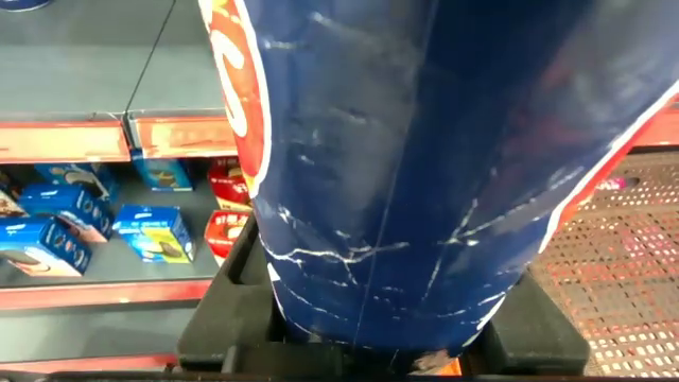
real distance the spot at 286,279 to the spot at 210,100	326 mm.
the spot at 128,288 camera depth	638 mm.
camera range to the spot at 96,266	653 mm.
